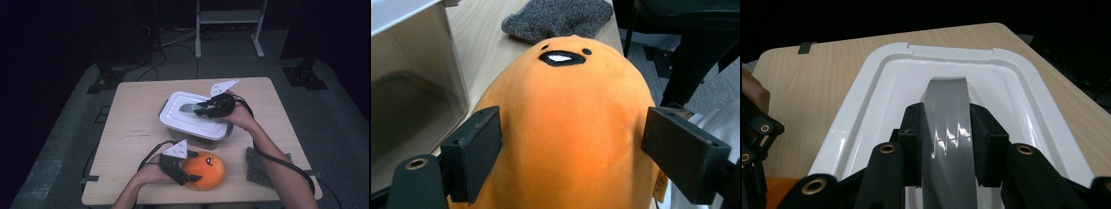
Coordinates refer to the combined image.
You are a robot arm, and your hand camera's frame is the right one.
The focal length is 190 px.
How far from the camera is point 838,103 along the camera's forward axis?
0.320 metres

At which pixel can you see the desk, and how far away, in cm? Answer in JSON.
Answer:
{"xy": [807, 83], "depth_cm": 35.2}

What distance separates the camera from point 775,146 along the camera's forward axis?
264mm

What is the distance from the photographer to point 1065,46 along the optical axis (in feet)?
4.458

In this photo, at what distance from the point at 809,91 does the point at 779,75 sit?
0.268 feet

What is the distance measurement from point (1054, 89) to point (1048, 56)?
4.485ft

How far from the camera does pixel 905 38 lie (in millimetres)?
465

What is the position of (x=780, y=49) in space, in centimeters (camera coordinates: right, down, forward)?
(-32.6, -12.3, 41.9)

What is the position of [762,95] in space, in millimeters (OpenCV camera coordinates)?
(-139, -8, 159)

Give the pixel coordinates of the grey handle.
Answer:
[947,114]

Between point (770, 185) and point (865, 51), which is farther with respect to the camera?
point (865, 51)

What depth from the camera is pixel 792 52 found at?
0.411 meters

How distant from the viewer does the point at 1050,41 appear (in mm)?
1408

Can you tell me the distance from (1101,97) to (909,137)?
182.9cm

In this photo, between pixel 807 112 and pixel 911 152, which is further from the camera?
pixel 807 112

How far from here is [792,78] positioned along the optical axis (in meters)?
0.359

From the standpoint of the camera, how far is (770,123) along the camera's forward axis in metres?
0.137

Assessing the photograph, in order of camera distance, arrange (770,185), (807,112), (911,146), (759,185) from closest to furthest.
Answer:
(911,146)
(759,185)
(770,185)
(807,112)

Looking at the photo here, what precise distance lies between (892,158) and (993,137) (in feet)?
0.124

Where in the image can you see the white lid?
[868,97]
